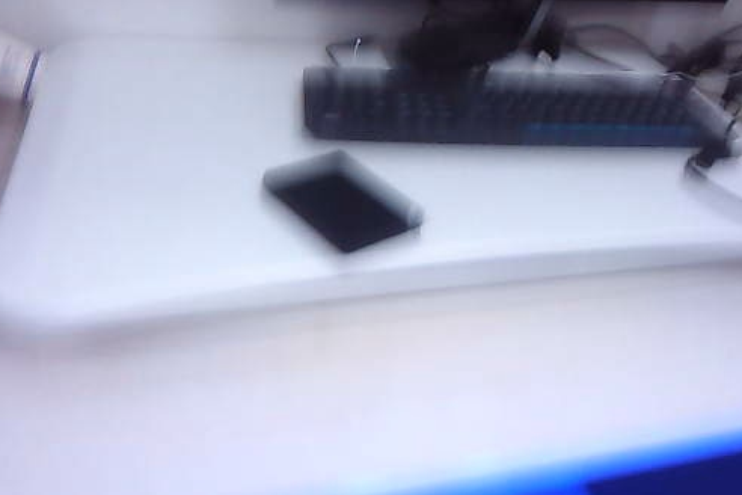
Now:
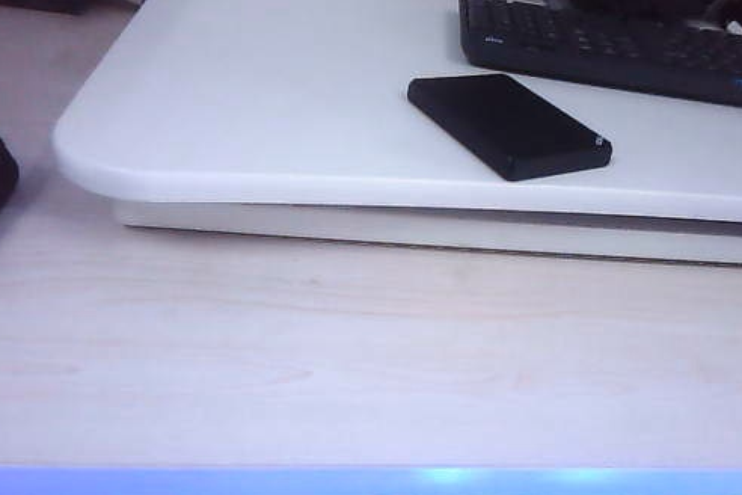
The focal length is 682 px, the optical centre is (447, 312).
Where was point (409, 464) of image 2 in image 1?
[288, 483]
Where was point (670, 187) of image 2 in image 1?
[468, 240]
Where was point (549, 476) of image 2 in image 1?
[388, 473]
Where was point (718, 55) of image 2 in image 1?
[516, 102]
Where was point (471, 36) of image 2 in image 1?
[313, 115]
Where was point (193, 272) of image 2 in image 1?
[111, 360]
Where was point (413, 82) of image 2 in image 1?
[266, 172]
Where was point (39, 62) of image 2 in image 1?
out of view
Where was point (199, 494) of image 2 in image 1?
out of view
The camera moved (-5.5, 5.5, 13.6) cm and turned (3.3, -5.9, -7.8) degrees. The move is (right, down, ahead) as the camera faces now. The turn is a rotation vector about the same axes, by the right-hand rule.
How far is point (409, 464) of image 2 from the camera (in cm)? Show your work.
Match in image 1: (288, 483)
Lens distortion: small
With the camera's turn undone = (288, 483) rotated by (-3.3, 5.9, 7.8) degrees = (334, 503)
Parallax in x = 334 - 409 = -75 px
Pixels from centre = 334 - 447 = -113 px
Depth = (focal length * move right - pixels from centre * move ahead) / parallax = (682 * (-5.5) - (-113) * 13.6) / (-75) = (-3751 - (-1536.8)) / (-75) = -2214.2 / (-75) = 29.5 cm
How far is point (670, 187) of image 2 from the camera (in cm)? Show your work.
Match in image 1: (468, 240)
Lens distortion: small
With the camera's turn undone = (468, 240) rotated by (-3.3, 5.9, 7.8) degrees = (545, 287)
Parallax in x = 545 - 670 = -125 px
Pixels from centre = 545 - 447 = 98 px
Depth = (focal length * move right - pixels from centre * move ahead) / parallax = (682 * (-5.5) - 98 * 13.6) / (-125) = (-3751 - 1332.8) / (-125) = -5083.8 / (-125) = 40.7 cm
